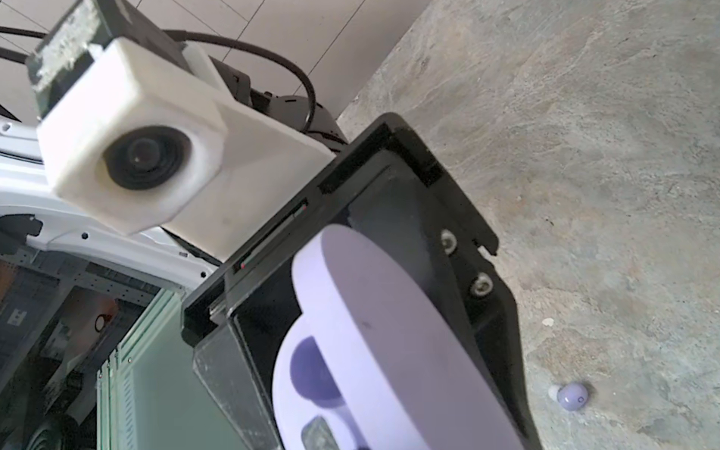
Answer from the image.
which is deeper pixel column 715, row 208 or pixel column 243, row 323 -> pixel column 715, row 208
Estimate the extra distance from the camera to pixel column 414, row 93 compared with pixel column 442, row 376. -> approx. 56.7 cm
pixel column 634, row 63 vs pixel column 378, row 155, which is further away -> pixel column 634, row 63
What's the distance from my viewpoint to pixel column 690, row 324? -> approx. 39.0 cm
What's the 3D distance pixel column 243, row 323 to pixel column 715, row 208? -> approx. 38.9 cm
